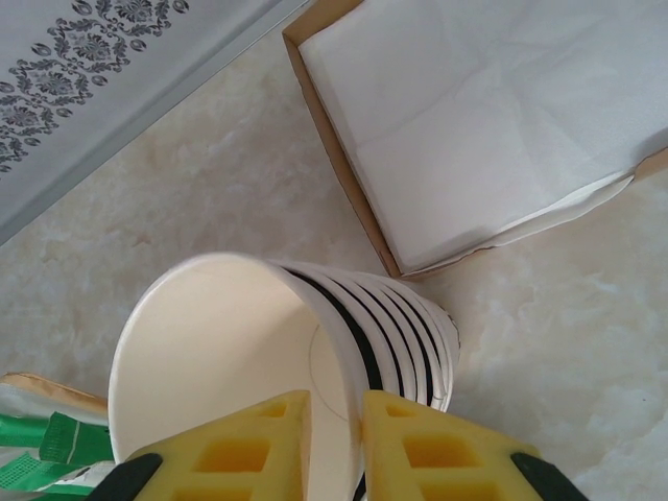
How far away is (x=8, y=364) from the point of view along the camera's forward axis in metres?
0.511

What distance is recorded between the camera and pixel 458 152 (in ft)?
0.846

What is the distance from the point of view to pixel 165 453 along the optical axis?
0.211ft

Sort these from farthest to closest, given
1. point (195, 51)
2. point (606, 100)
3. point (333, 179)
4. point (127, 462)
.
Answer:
1. point (195, 51)
2. point (333, 179)
3. point (606, 100)
4. point (127, 462)

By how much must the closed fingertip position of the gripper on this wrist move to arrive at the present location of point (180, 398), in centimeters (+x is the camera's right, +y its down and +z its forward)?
(-5.5, 1.5, 5.1)

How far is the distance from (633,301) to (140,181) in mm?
449

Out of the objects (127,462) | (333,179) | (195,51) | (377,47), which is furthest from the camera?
(195,51)

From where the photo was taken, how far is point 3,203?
530mm

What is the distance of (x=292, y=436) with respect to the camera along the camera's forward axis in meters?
0.070

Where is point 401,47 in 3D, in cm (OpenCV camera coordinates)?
(4.6, -14.3, 28.1)

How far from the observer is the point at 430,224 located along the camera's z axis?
26.2 centimetres

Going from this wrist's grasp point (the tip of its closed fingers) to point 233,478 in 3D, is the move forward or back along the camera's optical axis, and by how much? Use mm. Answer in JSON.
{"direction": "back", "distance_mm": 35}

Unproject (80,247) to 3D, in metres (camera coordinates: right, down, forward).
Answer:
(-0.294, -0.008, 0.472)

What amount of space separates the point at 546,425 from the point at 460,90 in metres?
0.221

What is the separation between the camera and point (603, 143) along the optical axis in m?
0.221

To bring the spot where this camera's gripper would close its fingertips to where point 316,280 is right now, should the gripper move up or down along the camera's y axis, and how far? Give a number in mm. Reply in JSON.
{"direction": "up", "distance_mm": 28}

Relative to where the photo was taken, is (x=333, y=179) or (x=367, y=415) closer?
(x=367, y=415)

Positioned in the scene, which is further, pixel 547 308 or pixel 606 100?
pixel 547 308

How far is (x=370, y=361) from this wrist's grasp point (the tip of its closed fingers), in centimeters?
2.0

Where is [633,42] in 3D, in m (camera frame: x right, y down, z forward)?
(0.160, -0.114, 0.218)

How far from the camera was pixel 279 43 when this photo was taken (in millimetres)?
378

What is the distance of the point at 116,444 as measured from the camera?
12.6cm

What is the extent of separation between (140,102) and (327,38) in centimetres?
26.4

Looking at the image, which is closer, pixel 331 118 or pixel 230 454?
pixel 230 454

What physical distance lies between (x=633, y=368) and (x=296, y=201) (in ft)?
0.867

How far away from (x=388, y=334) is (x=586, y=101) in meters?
0.189

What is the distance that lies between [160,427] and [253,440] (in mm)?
84
